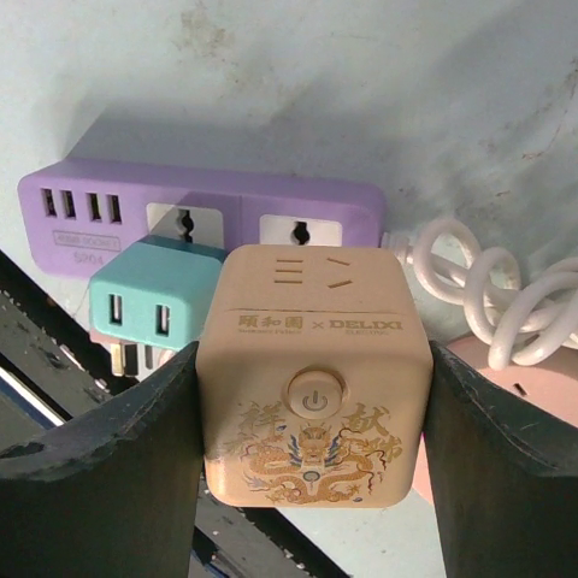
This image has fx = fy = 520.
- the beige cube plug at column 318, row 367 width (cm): 5
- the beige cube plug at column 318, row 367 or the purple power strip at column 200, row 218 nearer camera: beige cube plug
